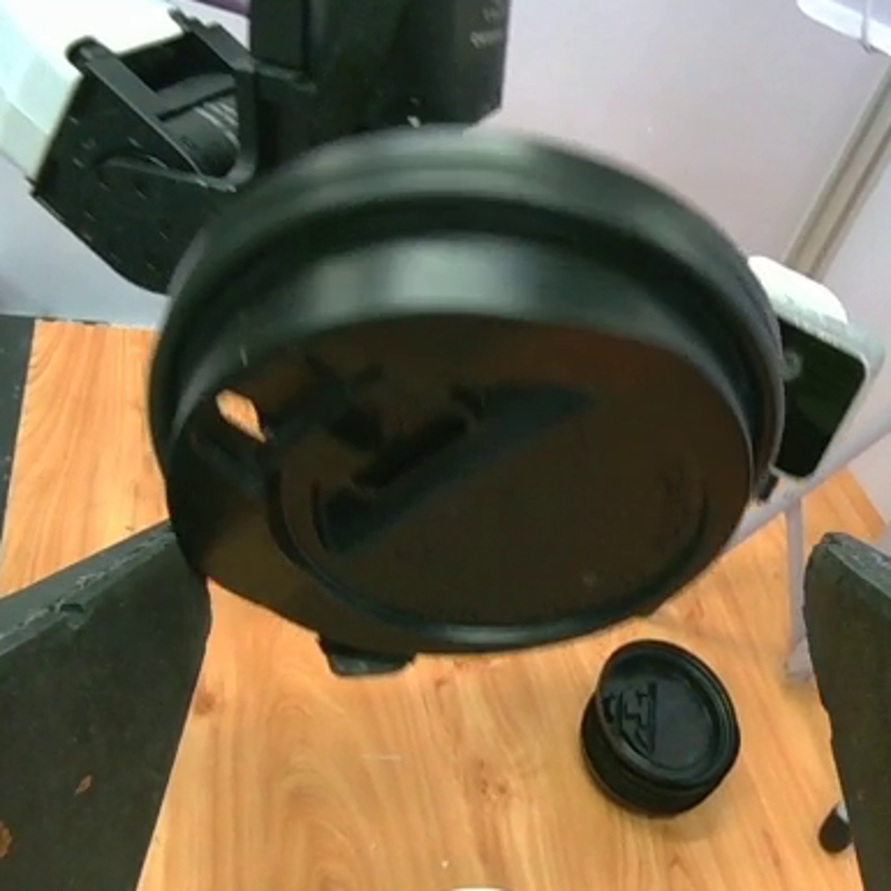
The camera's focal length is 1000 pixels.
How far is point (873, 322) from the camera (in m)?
0.929
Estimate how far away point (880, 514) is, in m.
0.904
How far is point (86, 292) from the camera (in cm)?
82.9
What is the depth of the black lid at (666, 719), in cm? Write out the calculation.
True size: about 10.1 cm
Edge pixels: (624, 804), (698, 657)
Size in pixels = sqrt((698 - 624)^2 + (804 - 657)^2) = 165 px
Distance from the camera = focal length * true size / size in pixels = 1000 * 10.1 / 165 = 61.2 cm
